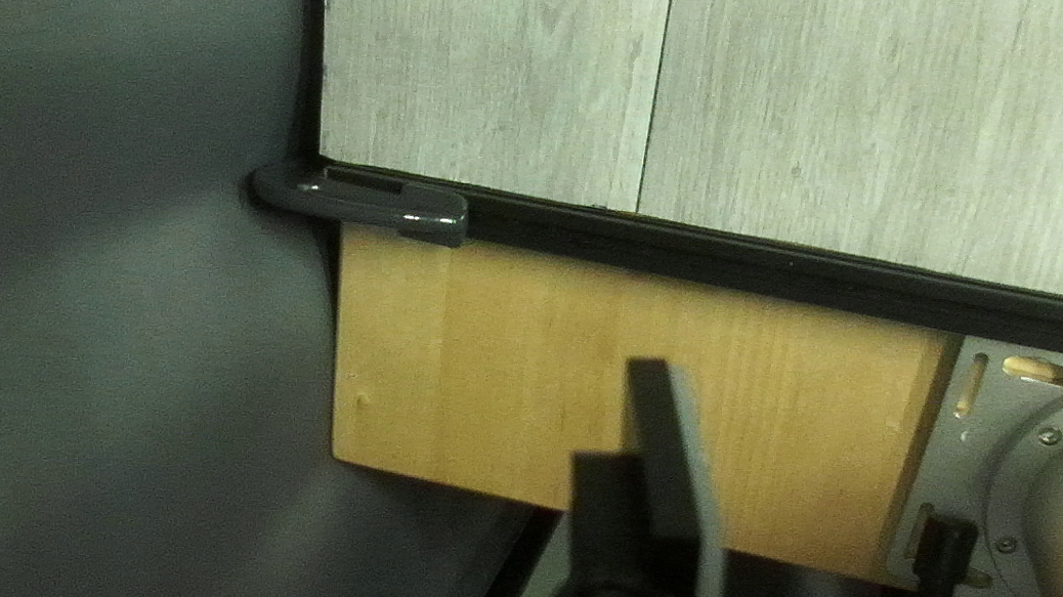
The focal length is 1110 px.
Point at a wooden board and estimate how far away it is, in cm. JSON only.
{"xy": [491, 333], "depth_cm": 54.5}
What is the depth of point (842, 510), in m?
0.53
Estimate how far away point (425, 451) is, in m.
0.58
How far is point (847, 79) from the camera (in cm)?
46.1
